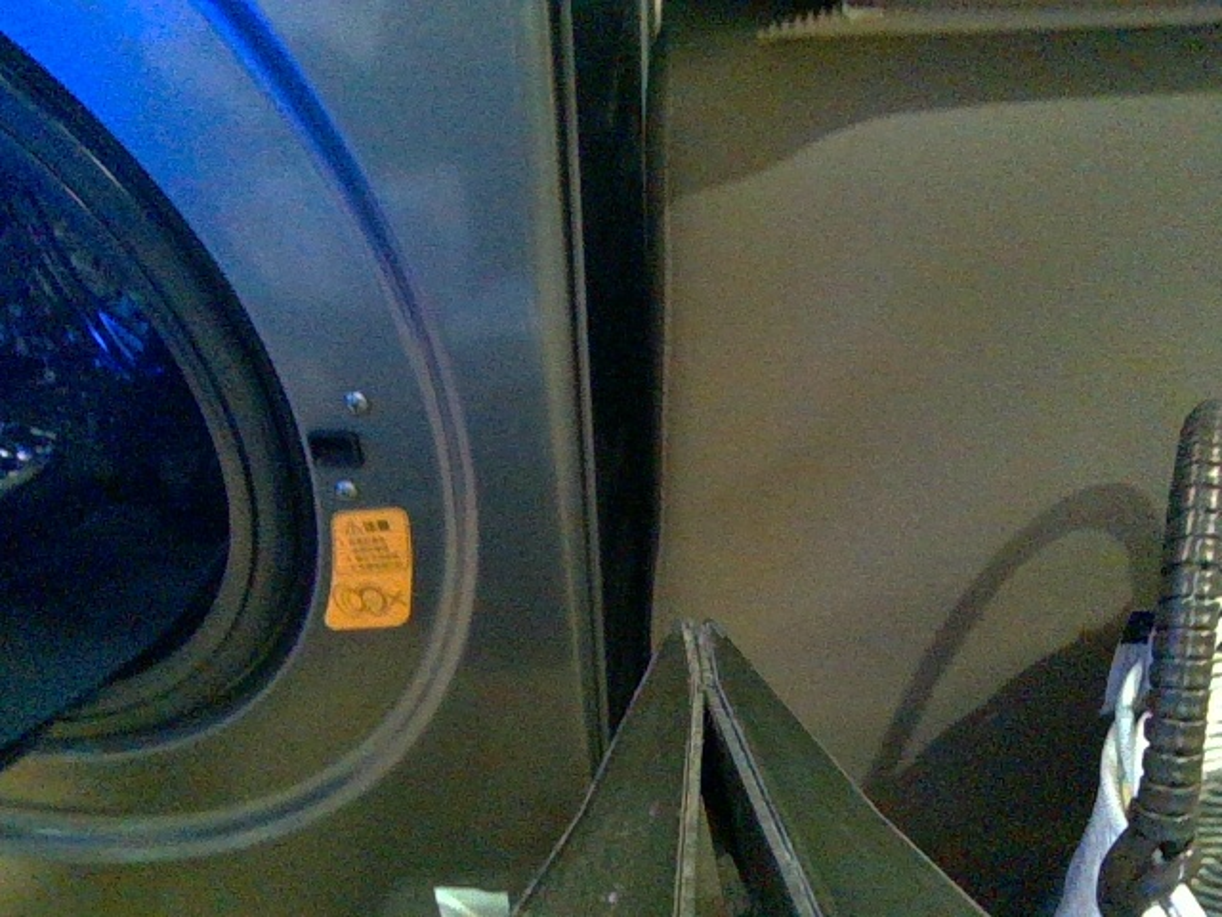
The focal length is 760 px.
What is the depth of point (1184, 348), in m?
0.250
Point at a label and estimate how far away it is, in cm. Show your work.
Pixel: (369, 568)
Edge pixels: (331, 569), (413, 569)
Apparent size = 413 - 331 = 82 px
Physical size ~ 3.5 cm
Depth = focal length * physical size / apparent size = 760 * 3.5 / 82 = 32.4 cm
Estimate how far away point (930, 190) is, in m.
0.229
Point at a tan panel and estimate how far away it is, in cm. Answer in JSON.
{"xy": [917, 383], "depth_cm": 26.3}
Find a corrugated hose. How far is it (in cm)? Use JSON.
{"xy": [1184, 612], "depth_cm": 17.1}
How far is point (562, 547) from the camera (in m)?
0.290
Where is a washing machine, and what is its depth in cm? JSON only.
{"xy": [497, 383], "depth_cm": 25.2}
